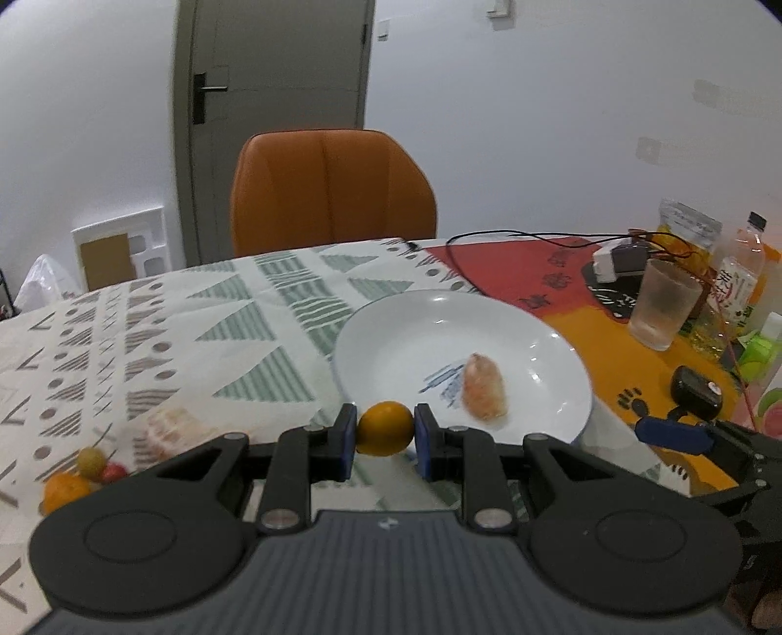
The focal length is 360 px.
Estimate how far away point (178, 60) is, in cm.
98.4
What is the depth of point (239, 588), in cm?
4.0
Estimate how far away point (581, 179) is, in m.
0.741
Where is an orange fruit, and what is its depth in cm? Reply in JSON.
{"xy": [384, 433], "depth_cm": 12.8}
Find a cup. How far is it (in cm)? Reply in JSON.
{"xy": [669, 294], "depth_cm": 33.7}
